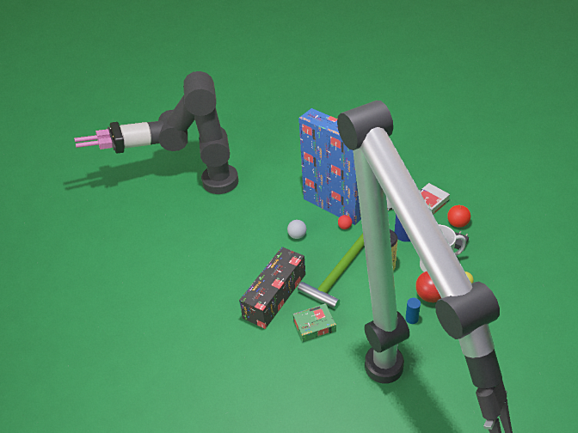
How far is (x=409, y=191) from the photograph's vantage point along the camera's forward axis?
1010 millimetres

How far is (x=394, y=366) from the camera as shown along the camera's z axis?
1391 mm

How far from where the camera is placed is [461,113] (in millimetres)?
2113

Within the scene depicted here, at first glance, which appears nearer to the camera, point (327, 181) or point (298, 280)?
point (298, 280)

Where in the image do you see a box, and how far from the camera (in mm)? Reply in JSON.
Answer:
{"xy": [328, 167], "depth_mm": 1690}

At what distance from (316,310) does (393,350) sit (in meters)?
0.247

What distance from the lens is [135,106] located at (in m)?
2.261

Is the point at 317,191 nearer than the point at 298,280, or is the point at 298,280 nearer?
the point at 298,280

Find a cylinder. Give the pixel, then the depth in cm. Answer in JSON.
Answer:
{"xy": [413, 310], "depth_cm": 147.4}

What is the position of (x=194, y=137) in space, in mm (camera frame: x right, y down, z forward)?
(-315, -266, 2107)

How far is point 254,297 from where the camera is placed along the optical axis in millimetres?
1504

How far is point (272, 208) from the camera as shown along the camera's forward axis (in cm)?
183.4

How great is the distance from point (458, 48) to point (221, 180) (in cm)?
114.8

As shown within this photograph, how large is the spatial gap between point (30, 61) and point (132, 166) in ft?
2.876

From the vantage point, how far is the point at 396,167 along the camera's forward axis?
1.023 metres

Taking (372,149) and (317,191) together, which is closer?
(372,149)

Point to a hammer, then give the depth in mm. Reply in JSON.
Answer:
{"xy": [332, 277], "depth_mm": 1599}

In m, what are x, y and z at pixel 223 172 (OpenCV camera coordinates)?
(-0.195, -0.131, 1.865)

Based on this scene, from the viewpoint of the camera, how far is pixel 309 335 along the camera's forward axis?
1483 millimetres

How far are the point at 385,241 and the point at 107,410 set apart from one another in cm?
73.0
